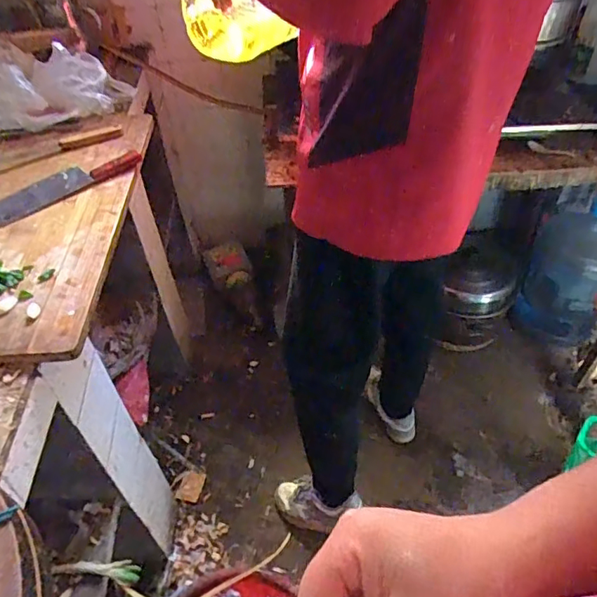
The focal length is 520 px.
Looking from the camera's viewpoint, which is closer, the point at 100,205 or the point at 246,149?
the point at 100,205

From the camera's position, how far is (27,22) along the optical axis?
1.310 m

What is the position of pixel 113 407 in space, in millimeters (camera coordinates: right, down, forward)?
(-359, 211, 1026)

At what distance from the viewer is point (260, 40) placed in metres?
0.900

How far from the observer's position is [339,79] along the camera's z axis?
2.258 ft

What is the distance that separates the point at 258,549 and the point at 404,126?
1097 mm

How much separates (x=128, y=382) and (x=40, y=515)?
32.0cm

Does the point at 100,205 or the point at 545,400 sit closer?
the point at 100,205

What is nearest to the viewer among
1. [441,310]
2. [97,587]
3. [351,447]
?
[97,587]

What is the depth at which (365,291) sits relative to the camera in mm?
1580

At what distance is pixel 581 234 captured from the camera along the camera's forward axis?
151.9 centimetres

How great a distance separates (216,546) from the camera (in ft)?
4.438

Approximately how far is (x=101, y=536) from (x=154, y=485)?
0.281 meters

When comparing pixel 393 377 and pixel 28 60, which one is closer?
pixel 28 60

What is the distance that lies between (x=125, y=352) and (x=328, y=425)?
0.589m

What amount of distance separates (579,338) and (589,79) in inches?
32.11

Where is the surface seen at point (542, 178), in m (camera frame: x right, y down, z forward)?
(0.626, -0.307, 1.313)

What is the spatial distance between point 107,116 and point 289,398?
969 millimetres

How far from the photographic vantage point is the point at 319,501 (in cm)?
126.7

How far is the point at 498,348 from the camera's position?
167.9 centimetres

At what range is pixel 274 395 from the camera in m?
1.710

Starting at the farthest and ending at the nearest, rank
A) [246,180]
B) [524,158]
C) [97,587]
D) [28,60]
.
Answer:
[246,180] > [524,158] > [28,60] > [97,587]

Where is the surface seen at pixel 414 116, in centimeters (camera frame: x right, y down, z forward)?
(17.1, -26.8, 75.7)
